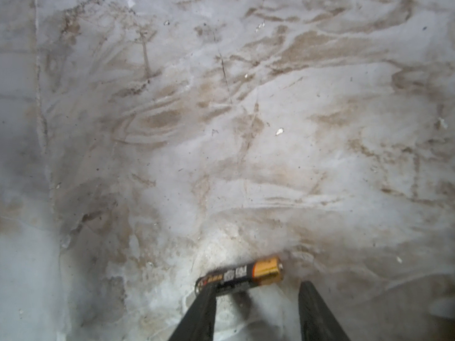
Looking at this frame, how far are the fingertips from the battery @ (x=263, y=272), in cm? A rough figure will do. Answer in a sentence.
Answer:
The battery @ (x=263, y=272) lies roughly 1 cm from the fingertips.
